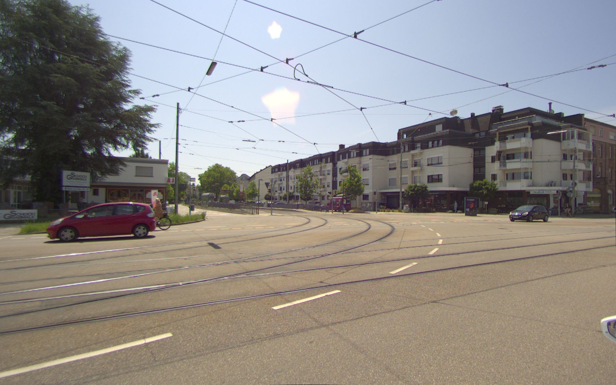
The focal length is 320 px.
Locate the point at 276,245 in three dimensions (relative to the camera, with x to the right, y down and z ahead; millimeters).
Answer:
(-1173, 1678, 10822)

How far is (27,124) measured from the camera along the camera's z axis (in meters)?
25.8

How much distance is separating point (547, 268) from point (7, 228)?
2302 centimetres

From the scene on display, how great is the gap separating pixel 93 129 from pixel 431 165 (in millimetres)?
45549

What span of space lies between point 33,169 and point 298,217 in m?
23.1

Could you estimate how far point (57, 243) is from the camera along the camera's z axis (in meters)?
10.8

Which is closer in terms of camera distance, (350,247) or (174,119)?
(350,247)

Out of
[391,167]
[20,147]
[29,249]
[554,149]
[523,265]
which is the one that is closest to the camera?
[523,265]

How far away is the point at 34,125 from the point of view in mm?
26891

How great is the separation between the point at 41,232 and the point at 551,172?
5624cm

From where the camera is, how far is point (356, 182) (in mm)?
50405

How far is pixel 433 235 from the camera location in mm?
13908

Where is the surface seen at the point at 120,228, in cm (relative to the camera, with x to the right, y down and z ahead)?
(-791, 134, 1316)

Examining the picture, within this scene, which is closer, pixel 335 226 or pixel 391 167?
pixel 335 226

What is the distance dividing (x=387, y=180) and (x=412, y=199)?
699cm

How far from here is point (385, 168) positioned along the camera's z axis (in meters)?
61.0

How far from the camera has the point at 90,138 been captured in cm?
2595

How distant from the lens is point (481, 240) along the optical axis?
40.7ft

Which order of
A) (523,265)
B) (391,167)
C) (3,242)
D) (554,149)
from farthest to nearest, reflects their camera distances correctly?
(391,167) → (554,149) → (3,242) → (523,265)

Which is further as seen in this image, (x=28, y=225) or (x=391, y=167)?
(x=391, y=167)

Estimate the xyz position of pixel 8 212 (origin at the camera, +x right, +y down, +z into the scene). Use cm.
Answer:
(-1825, 103, 1912)

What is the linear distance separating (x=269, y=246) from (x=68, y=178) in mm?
25053

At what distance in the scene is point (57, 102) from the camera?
1074 inches
